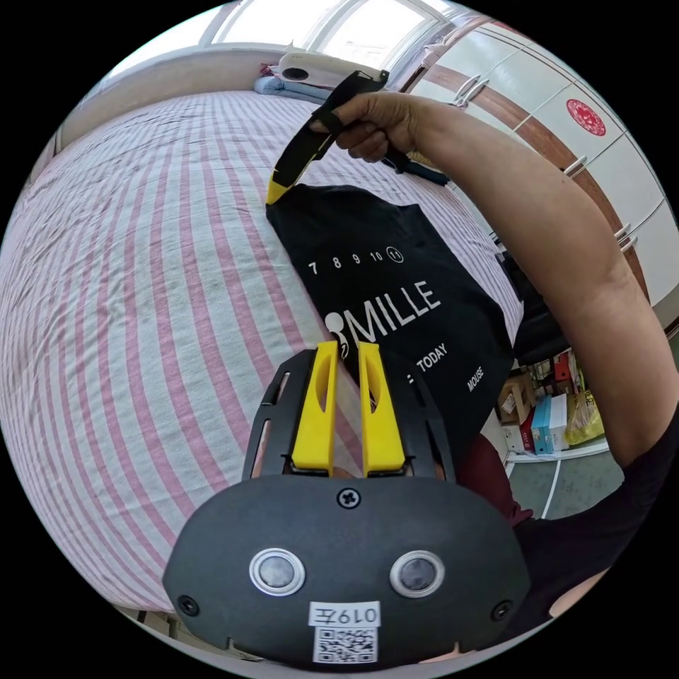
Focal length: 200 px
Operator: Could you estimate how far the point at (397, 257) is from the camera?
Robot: ~265 mm
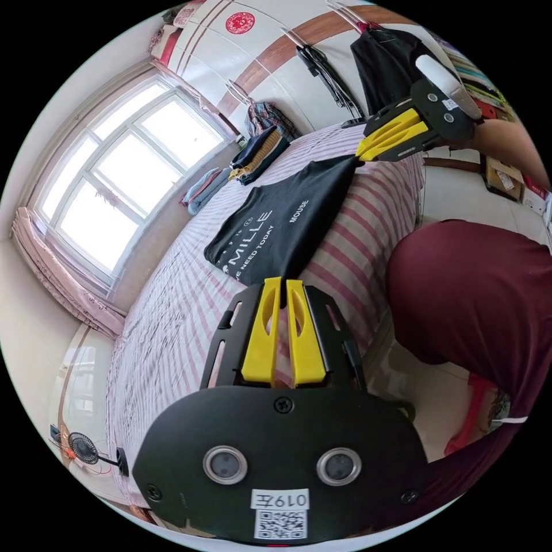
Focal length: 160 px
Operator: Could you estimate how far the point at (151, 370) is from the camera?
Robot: ~391 mm
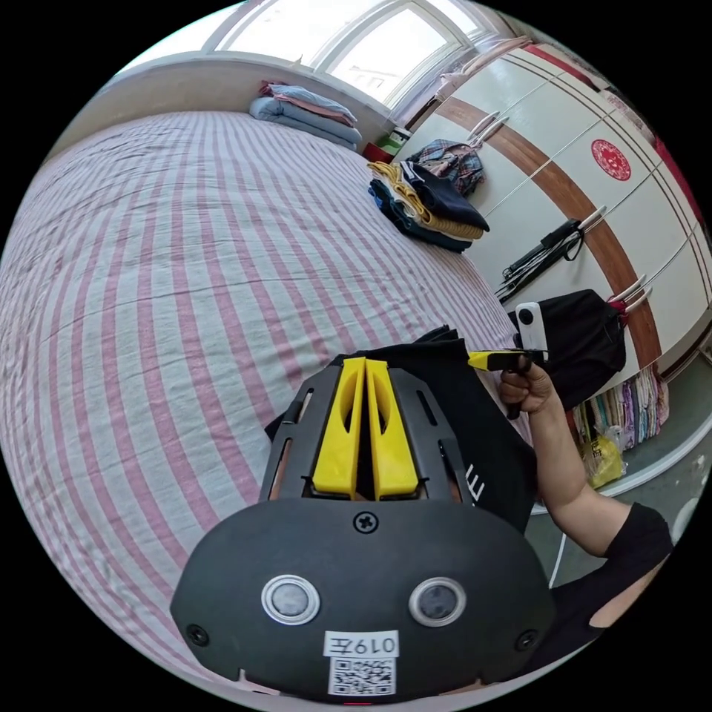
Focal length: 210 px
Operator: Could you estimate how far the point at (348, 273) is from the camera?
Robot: ~284 mm
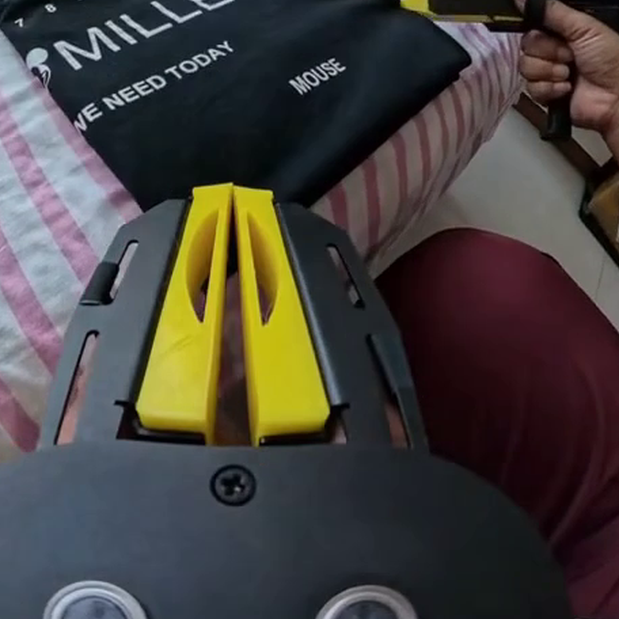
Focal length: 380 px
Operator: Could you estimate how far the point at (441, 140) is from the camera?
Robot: ~311 mm
